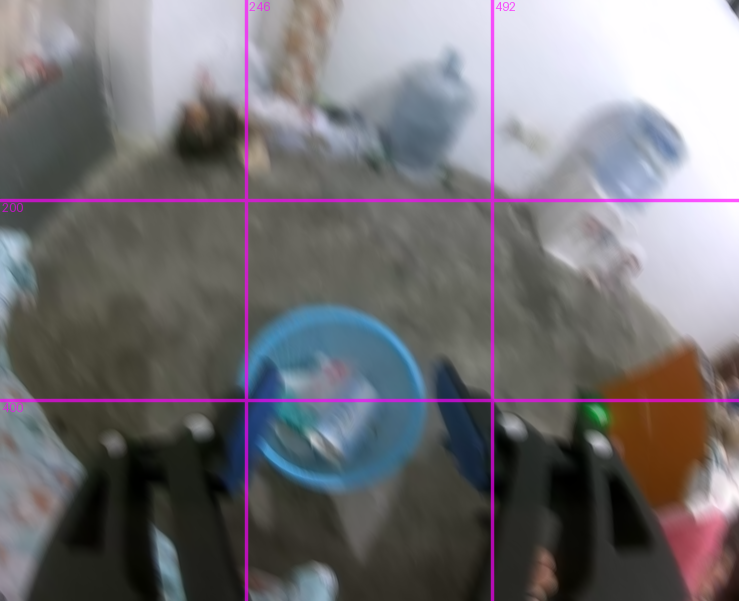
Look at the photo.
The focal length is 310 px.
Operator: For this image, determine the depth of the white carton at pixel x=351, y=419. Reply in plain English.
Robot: It's 482 millimeters away.
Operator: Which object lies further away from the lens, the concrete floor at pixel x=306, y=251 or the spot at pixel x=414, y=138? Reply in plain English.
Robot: My answer is the spot at pixel x=414, y=138.
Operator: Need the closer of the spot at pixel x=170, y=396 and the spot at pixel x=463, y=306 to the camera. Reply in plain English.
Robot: The spot at pixel x=170, y=396 is nearer.
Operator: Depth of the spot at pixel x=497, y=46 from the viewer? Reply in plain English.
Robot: Somewhere near 746 millimeters.
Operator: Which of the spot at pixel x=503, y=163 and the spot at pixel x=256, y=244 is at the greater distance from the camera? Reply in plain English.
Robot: My answer is the spot at pixel x=503, y=163.
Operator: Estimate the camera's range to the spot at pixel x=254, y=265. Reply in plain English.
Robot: 698 millimeters.
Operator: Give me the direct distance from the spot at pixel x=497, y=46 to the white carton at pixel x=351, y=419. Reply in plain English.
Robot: Close to 1197 millimeters.
